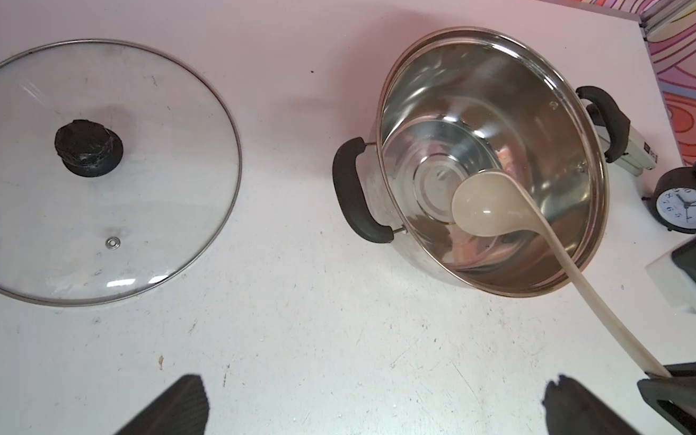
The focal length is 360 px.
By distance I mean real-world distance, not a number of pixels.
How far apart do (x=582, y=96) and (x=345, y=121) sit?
275 mm

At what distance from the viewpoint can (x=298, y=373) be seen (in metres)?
0.361

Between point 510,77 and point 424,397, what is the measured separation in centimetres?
34.3

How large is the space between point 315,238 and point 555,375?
0.332 metres

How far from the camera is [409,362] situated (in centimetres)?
38.7

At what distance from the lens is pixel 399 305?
0.398 m

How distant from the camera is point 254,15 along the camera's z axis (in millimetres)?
433

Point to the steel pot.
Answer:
(528, 105)

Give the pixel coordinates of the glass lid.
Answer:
(82, 171)

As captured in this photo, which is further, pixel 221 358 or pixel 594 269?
pixel 594 269

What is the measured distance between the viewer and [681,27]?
62.5 cm

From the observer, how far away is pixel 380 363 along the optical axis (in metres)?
0.380

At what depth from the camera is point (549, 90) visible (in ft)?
1.214

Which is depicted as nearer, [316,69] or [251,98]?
[251,98]

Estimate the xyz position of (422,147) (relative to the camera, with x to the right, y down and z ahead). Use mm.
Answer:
(97, -84, 443)

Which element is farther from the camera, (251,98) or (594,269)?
(594,269)

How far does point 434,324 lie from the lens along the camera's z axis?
0.403m

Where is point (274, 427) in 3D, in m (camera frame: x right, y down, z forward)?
(-0.066, 0.181, 0.346)

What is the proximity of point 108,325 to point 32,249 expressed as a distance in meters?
0.089
